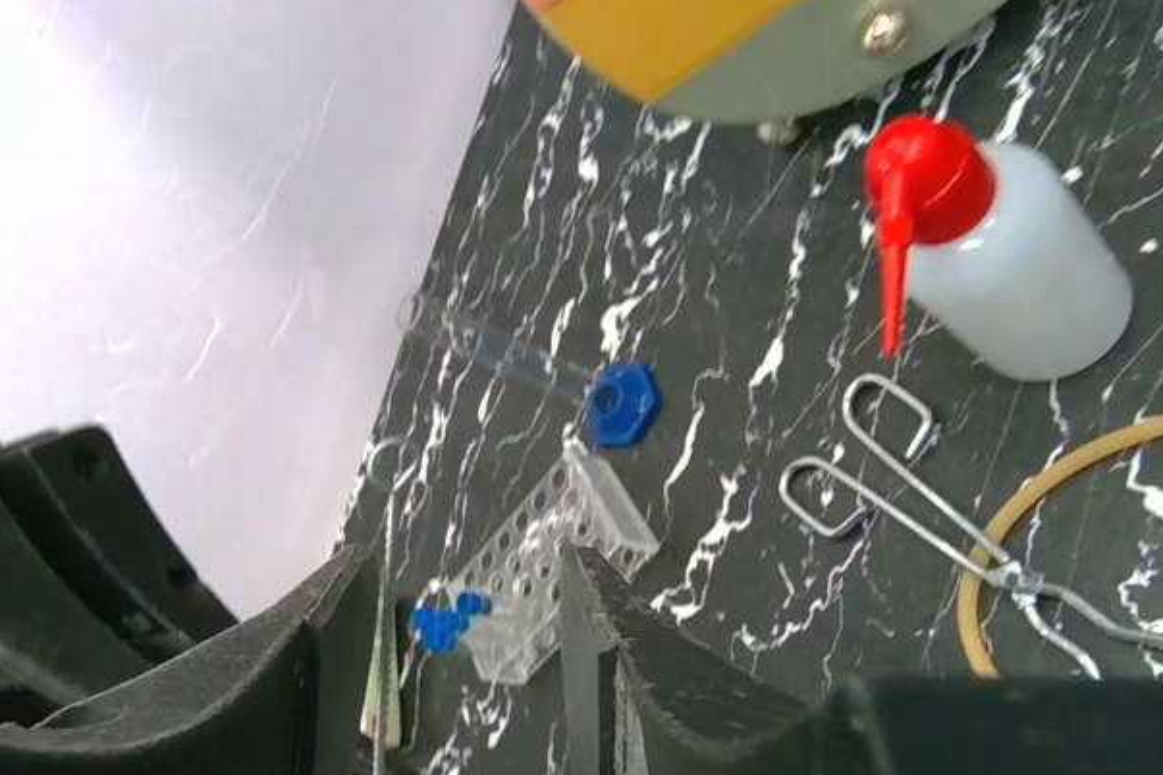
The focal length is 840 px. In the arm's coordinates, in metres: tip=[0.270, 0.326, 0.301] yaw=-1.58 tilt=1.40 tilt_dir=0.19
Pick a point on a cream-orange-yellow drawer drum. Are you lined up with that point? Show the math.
Cream-orange-yellow drawer drum: pixel (718, 56)
Spot straight below the gripper: (1039, 708)
Gap right in the image ≈ -0.028 m
Gap up in the image ≈ 0.298 m
Image right, in the arm's axes = (cos(yaw), sin(yaw)) = (cos(-1.58), sin(-1.58)) = (-0.009, -1.000)
Image up, in the arm's axes = (-sin(yaw), cos(yaw)) = (1.000, -0.009)
Move = gap right · image right + gap up · image up = -0.028 · (-0.009, -1.000) + 0.298 · (1.000, -0.009) = (0.298, 0.025) m
Goal = tip + move = (0.270, 0.326) + (0.298, 0.025) = (0.568, 0.351) m
Length of the move = √(0.298² + 0.025²) = 0.299 m
Lined up (within 0.02 m)? 0.299 ≥ 0.02, so no
